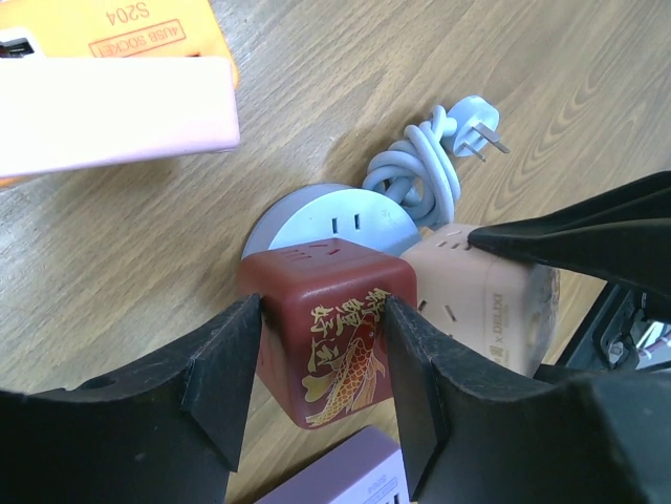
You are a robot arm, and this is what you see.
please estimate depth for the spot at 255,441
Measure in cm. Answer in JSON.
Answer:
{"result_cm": 23.3}
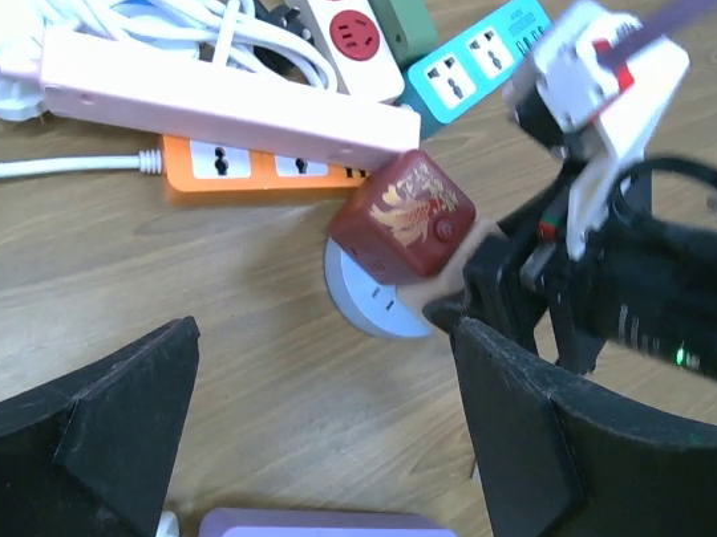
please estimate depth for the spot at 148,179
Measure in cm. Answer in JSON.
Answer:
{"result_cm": 31.0}
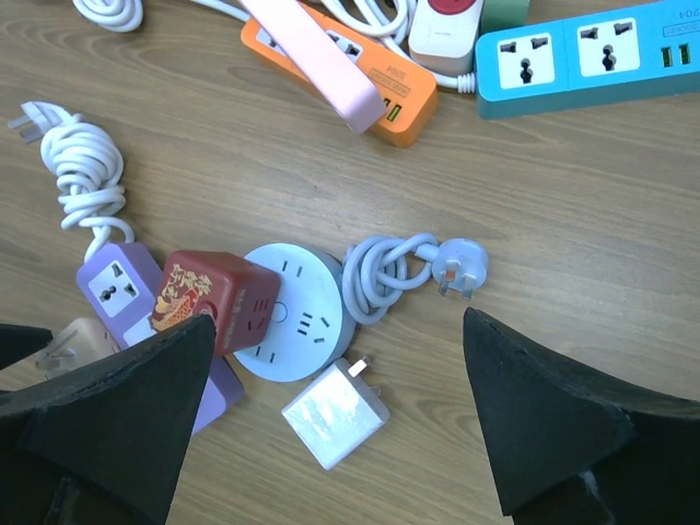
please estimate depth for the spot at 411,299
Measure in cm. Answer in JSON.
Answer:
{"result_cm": 32.2}
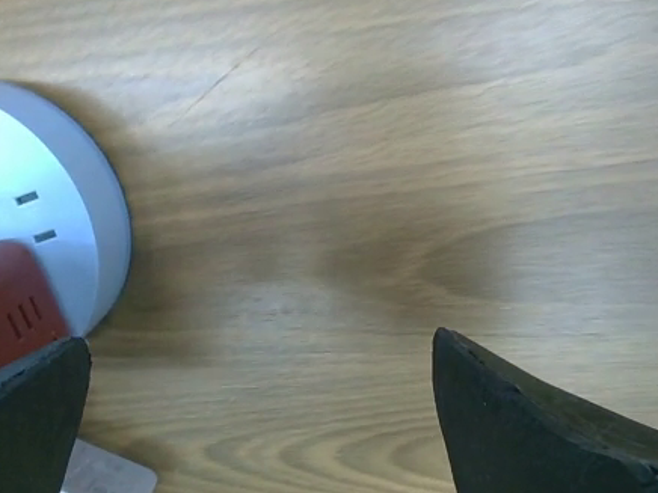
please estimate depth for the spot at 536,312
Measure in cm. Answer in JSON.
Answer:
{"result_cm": 19.5}
